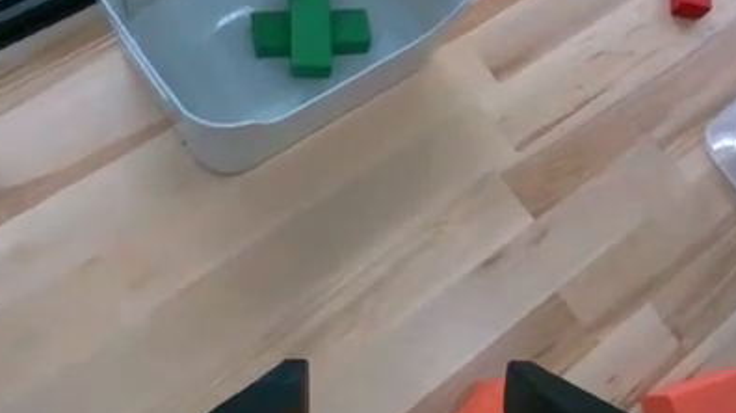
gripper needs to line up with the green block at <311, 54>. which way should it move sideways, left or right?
left
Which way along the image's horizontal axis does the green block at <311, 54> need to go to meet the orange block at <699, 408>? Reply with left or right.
right
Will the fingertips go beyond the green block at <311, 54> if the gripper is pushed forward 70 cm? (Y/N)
Y
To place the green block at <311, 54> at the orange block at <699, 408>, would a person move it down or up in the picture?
down
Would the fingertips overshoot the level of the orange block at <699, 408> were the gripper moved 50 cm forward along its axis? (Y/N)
Y
